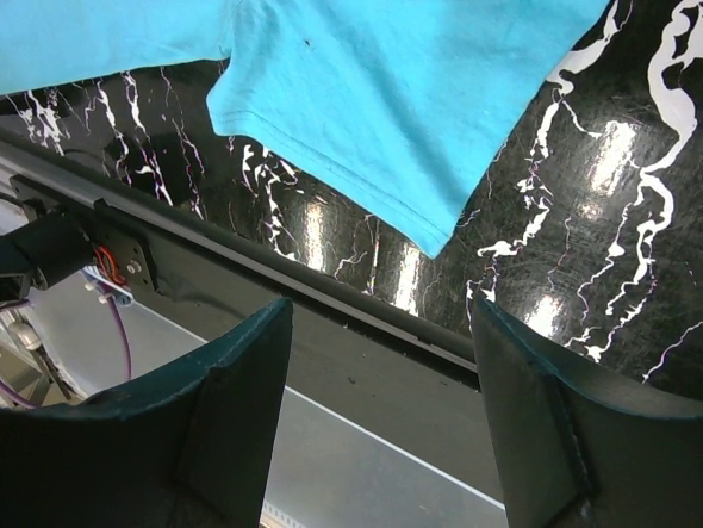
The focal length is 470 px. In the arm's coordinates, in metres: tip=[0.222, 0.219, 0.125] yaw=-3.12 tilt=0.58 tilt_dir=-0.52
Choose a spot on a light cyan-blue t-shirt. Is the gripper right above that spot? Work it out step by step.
Light cyan-blue t-shirt: pixel (385, 72)
Where the gripper would land: (495, 171)
Gap right in the picture ≈ -0.059 m
Gap up in the picture ≈ 0.043 m
Picture right, in the arm's axes = (cos(yaw), sin(yaw)) = (cos(-3.12), sin(-3.12)) = (-1.000, -0.022)
Picture up, in the arm's axes = (-sin(yaw), cos(yaw)) = (0.022, -1.000)
Move = gap right × picture right + gap up × picture up = -0.059 × (-1.000, -0.022) + 0.043 × (0.022, -1.000) = (0.060, -0.042) m
Goal = tip + move = (0.222, 0.219) + (0.060, -0.042) = (0.282, 0.177) m
Length of the move = √(0.060² + (-0.042)²) = 0.073 m
Lined up (within 0.02 m)? 0.073 ≥ 0.02, so no
